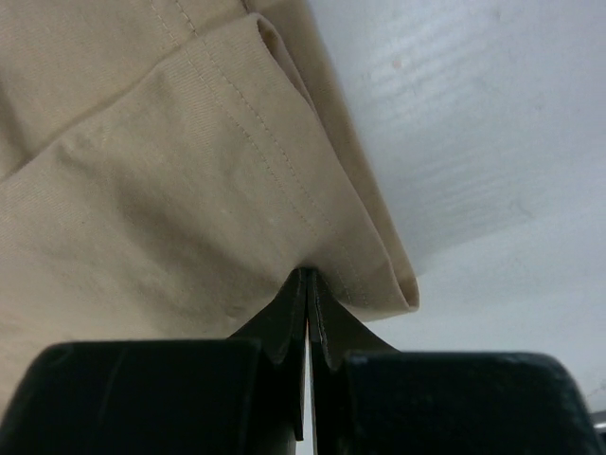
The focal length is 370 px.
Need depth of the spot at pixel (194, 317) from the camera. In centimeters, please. It's roughly 16.0 centimeters from the lens.
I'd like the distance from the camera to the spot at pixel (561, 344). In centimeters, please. I'd estimate 18.1 centimeters.
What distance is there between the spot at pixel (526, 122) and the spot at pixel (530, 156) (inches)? I'd say 0.5 inches.
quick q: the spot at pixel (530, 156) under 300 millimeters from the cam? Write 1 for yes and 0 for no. 1
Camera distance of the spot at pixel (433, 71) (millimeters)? Its depth is about 106 millimeters.
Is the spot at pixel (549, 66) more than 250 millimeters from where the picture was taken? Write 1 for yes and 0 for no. 0
